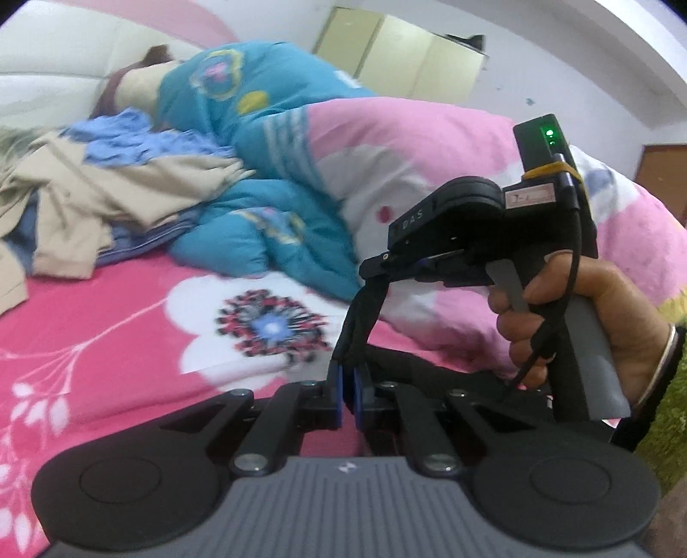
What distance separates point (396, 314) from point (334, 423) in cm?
31.3

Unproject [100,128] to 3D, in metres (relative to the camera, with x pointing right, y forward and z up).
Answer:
(-0.333, 0.300, 0.223)

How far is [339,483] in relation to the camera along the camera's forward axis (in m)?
0.056

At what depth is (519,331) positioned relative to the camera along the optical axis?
0.161m

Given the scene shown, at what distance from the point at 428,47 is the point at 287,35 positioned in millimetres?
832

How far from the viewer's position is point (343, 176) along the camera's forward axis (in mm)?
370

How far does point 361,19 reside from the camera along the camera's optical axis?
1487 millimetres

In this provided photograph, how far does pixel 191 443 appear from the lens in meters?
0.064

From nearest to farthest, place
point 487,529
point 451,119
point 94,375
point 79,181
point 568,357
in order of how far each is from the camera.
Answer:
point 487,529 → point 568,357 → point 94,375 → point 79,181 → point 451,119

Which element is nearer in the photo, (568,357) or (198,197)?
(568,357)

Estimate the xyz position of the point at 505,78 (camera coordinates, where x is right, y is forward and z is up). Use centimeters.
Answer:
(118.3, 174.6, 156.8)

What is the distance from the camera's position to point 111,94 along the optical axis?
1.671 ft

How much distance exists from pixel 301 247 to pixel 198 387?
0.248 meters

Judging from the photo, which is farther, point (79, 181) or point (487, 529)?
point (79, 181)

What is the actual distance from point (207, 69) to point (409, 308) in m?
0.573

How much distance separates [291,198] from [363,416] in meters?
0.364

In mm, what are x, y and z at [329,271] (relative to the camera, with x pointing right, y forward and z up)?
(-19, 413, 26)

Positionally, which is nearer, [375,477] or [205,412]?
[375,477]

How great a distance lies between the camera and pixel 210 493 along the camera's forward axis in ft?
0.160

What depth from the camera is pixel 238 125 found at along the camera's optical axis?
45.3 cm

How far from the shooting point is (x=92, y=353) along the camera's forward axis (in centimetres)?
17.9

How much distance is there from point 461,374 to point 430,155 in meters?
0.260

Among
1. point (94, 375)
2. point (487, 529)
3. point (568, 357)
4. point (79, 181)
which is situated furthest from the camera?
point (79, 181)
